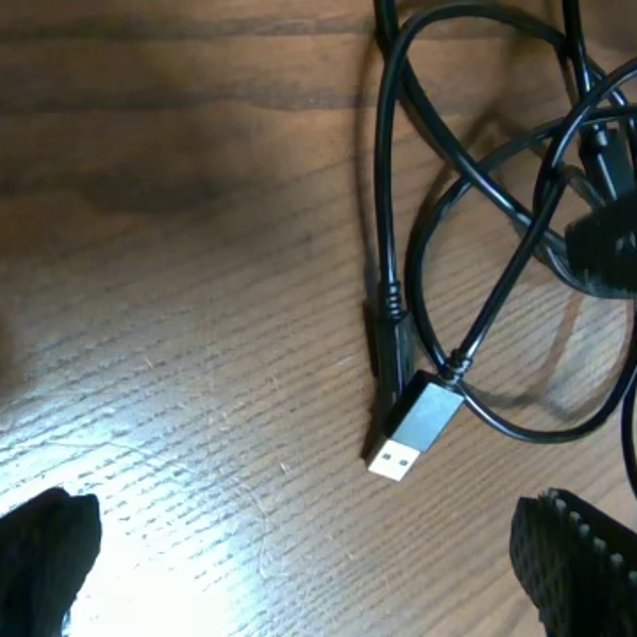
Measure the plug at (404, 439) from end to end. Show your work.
Actual size ≈ 3.5 cm
Edge pixels: (380, 475), (443, 381)
Size in pixels = √((443 - 380)² + (475 - 381)²) = 113 px
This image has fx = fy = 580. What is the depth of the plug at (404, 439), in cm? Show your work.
Distance = focal length × actual size / size in pixels = 580 × 3.5 / 113 = 18.0 cm
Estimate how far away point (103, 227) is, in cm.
12.2
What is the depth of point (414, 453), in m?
0.171
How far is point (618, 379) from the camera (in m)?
0.238
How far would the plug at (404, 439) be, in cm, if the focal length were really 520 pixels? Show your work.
Distance = focal length × actual size / size in pixels = 520 × 3.5 / 113 = 16.1 cm
